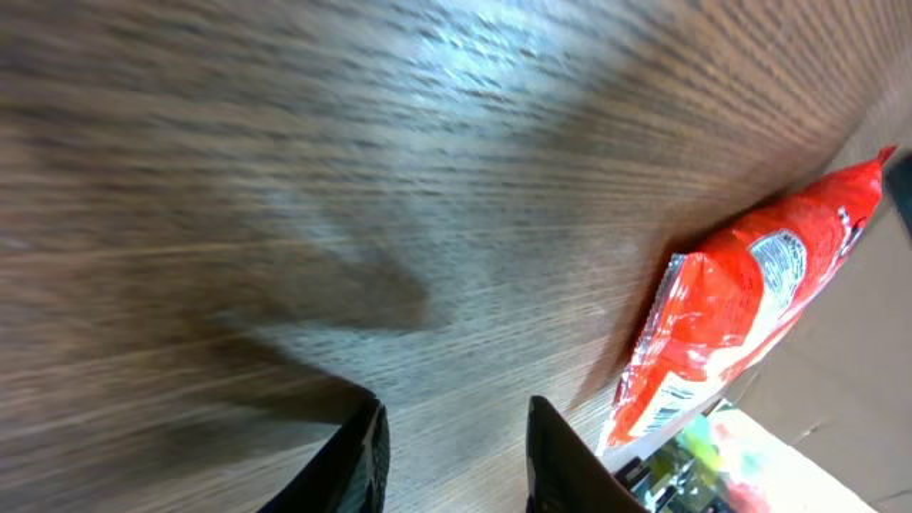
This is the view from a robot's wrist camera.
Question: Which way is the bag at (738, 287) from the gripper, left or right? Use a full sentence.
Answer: To grasp the bag, the jaws have to slide right.

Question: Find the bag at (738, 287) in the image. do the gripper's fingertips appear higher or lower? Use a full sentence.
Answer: The gripper's fingertips are lower in the image.

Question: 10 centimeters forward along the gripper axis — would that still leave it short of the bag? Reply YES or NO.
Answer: NO

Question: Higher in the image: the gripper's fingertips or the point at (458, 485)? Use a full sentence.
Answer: The gripper's fingertips are higher in the image.

